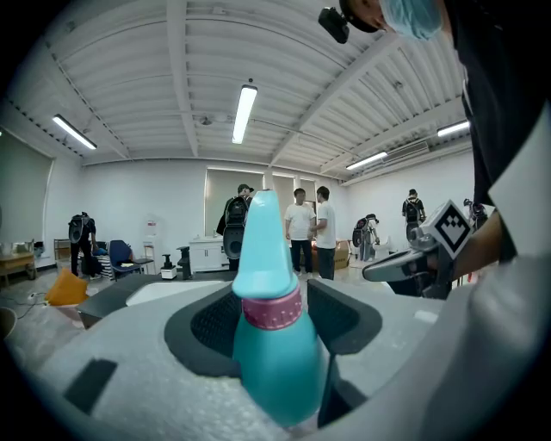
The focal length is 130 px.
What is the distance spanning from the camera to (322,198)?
181.8cm

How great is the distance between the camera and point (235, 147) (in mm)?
2913

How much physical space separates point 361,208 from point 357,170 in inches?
56.02

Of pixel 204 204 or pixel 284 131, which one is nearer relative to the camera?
pixel 284 131

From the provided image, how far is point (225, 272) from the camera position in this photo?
0.776m

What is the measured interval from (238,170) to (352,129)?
3008 mm

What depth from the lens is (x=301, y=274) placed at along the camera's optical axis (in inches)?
98.78

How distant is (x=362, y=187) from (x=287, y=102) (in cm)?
422.5

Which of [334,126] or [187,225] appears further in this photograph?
[187,225]

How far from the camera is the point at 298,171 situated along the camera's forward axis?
4.209m

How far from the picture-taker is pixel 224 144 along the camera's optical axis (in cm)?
272.2

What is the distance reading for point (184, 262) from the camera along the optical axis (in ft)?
2.038

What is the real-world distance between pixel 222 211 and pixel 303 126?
2673 millimetres

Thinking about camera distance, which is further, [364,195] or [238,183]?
[364,195]

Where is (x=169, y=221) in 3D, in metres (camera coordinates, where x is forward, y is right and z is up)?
(2.577, -2.533, -0.082)

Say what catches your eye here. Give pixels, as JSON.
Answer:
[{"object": "bottle", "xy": [274, 344]}]

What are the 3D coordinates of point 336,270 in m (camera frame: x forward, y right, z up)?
(2.762, 1.402, -1.208)

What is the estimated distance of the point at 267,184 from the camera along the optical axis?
373.2 cm
